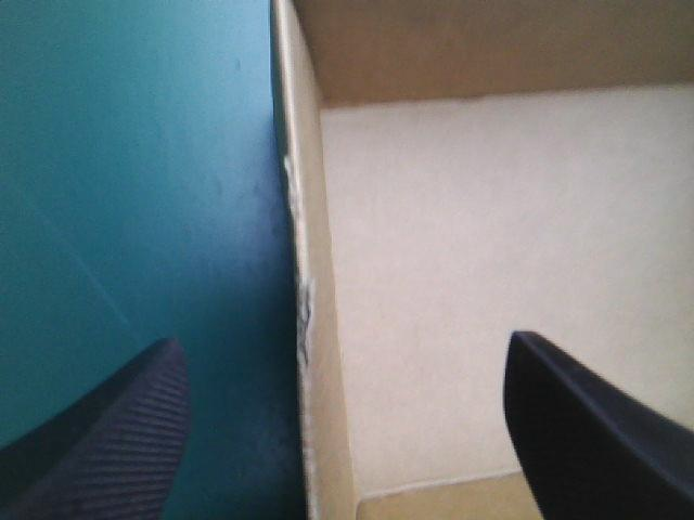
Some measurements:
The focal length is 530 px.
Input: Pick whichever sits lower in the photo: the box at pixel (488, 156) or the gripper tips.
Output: The gripper tips.
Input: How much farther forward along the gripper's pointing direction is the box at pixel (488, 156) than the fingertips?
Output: 17 cm.
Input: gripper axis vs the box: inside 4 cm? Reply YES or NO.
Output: NO.
